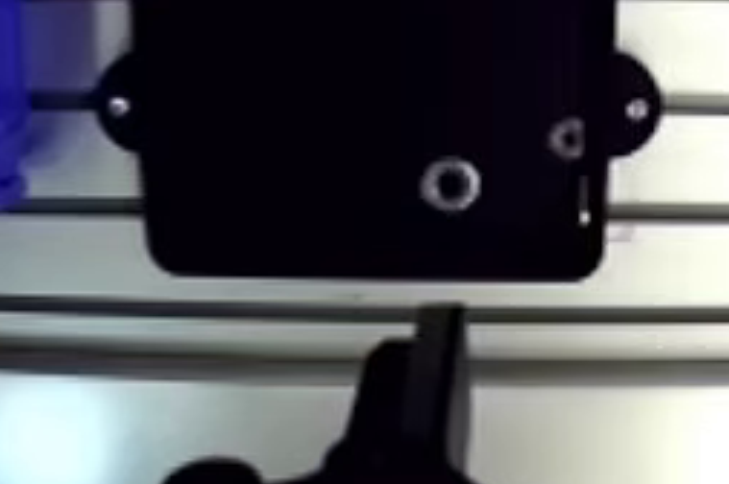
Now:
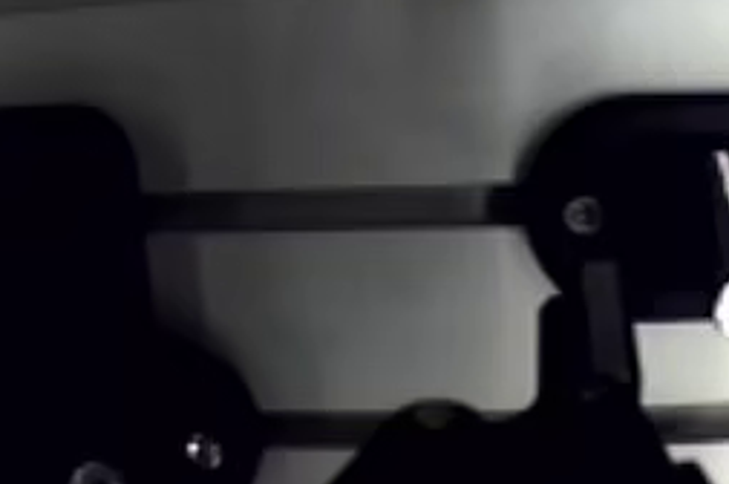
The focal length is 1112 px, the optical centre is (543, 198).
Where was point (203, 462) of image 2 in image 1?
[633, 117]
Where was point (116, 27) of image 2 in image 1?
out of view
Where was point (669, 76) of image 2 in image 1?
out of view
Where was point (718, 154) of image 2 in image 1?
out of view
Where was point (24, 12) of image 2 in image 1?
out of view
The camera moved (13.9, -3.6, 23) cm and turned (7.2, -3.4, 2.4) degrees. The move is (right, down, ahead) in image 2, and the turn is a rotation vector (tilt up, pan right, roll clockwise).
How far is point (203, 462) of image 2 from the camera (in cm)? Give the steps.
Same point in image 1: (633, 117)
Lens distortion: too large to triangulate
Depth ~ 22.7 cm
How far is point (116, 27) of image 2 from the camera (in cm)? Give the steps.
Same point in image 1: out of view, so can't triangulate
Depth ~ 21.8 cm
